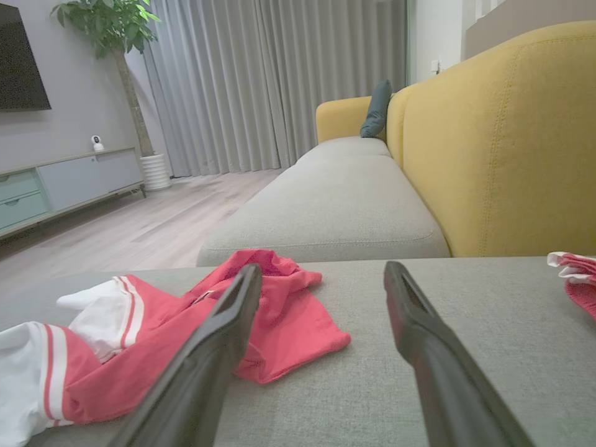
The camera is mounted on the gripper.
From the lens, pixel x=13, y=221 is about 2.003 meters away.
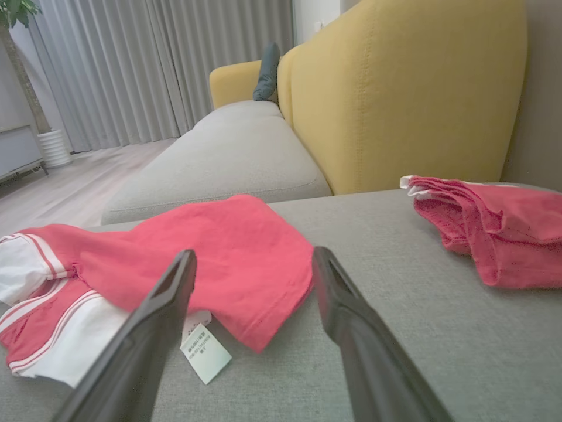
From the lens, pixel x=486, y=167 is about 0.589 meters away.
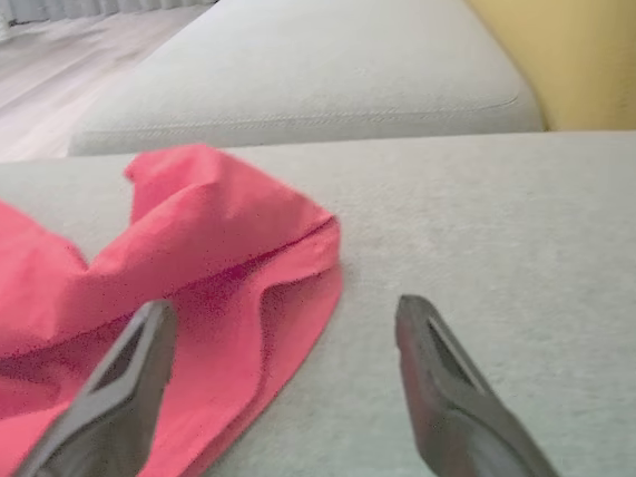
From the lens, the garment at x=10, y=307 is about 0.189 meters away.
